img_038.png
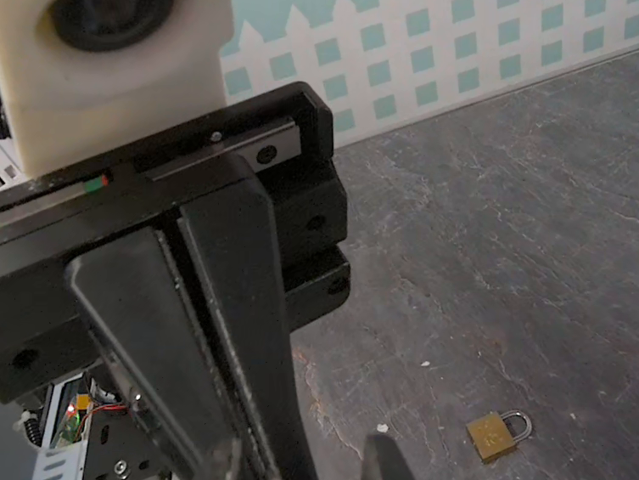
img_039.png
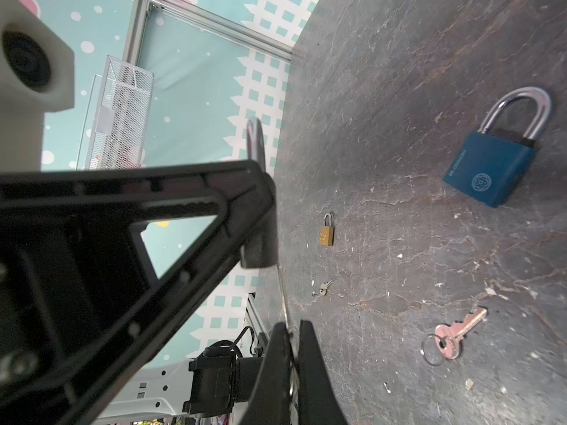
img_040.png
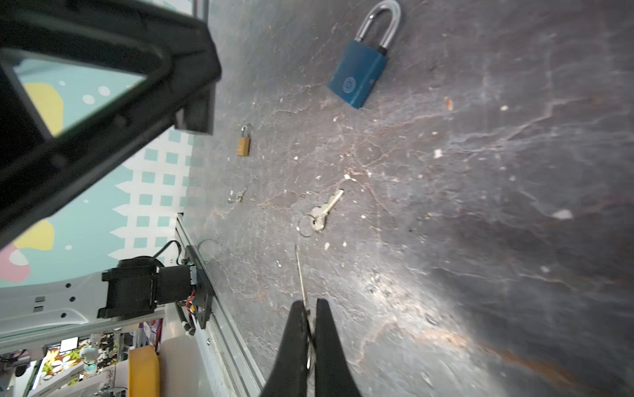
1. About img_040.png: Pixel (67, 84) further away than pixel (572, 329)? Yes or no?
Yes.
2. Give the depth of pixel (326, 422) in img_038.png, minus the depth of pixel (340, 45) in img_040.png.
272 millimetres.
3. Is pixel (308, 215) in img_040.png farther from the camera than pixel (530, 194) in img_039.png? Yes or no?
Yes.
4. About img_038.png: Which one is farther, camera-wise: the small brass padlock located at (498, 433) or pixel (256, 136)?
The small brass padlock located at (498, 433).
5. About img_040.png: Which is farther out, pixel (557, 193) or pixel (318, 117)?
Pixel (318, 117).
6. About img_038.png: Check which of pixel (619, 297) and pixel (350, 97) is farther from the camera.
Pixel (350, 97).
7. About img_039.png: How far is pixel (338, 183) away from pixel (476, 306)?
About 210 millimetres.
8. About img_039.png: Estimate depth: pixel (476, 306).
About 144 millimetres.
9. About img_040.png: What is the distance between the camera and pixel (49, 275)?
About 544 millimetres.
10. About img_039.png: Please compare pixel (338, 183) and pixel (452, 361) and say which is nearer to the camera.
Pixel (452, 361).
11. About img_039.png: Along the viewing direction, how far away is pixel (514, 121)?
About 135 millimetres.
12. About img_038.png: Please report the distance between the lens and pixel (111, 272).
About 119 millimetres.
